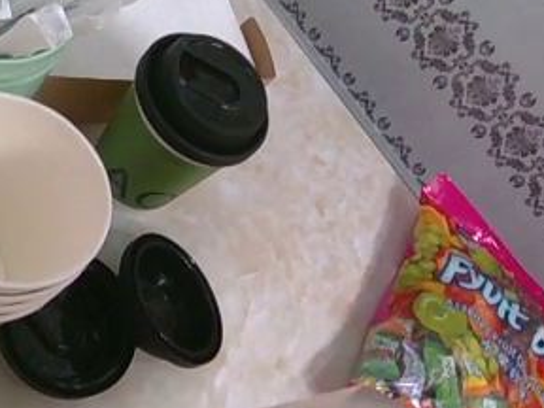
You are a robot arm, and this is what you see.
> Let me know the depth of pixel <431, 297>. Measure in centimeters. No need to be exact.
59 cm
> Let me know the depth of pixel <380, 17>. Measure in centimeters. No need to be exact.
75 cm
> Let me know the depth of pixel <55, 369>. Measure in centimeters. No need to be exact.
42 cm
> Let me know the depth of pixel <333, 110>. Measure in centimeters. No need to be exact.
70 cm
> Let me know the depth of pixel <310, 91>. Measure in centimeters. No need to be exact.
69 cm
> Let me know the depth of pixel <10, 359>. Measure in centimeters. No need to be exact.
39 cm
